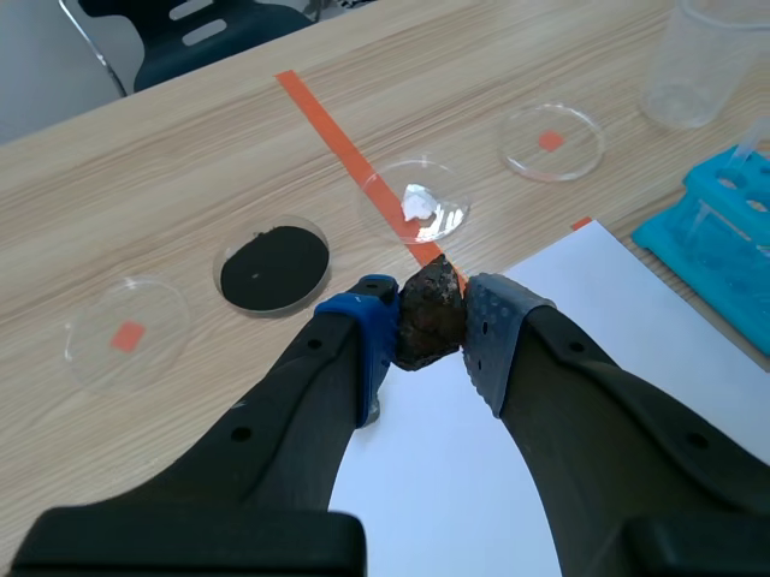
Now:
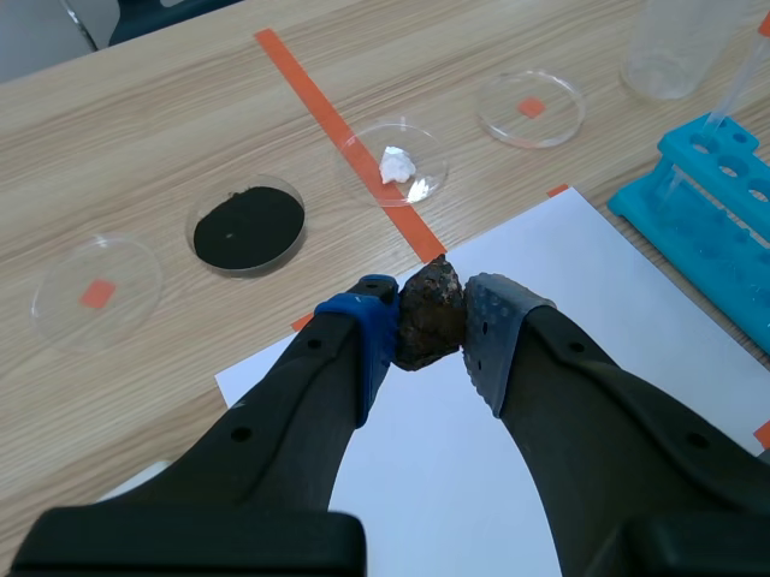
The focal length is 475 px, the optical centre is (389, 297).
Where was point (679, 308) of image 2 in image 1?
[711, 343]
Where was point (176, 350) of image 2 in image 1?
[205, 392]
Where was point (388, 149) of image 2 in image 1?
[409, 186]
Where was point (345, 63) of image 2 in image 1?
[365, 101]
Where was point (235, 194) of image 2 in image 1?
[260, 234]
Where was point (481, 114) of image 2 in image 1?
[501, 149]
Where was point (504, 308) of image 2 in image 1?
on the gripper
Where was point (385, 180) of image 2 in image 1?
[408, 218]
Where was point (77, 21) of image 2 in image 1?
[105, 63]
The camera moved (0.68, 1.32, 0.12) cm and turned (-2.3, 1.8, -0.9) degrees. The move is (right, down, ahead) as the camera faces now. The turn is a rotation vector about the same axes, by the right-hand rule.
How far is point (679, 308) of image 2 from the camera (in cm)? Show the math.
Match in image 1: (711, 343)
Lens distortion: small
Corrected for the turn = (711, 343) rotated by (2.3, -1.8, 0.9) degrees = (688, 328)
Disparity in y = 328 − 308 = 20 px
Pixels from centre = 328 − 297 = 31 px
Depth = (focal length × move down − pixels from centre × move ahead) ÷ disparity = (475 × 1.32 − 31 × 0.12) ÷ 20 = (627 − 3.72) ÷ 20 = 623.28 ÷ 20 = 31.2 cm
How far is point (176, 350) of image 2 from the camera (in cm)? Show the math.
Match in image 1: (205, 392)
Lens distortion: small
Corrected for the turn = (205, 392) rotated by (2.3, -1.8, 0.9) degrees = (188, 370)
Disparity in y = 370 − 350 = 20 px
Pixels from centre = 370 − 297 = 73 px
Depth = (focal length × move down − pixels from centre × move ahead) ÷ disparity = (475 × 1.32 − 73 × 0.12) ÷ 20 = (627 − 8.76) ÷ 20 = 618.24 ÷ 20 = 30.9 cm
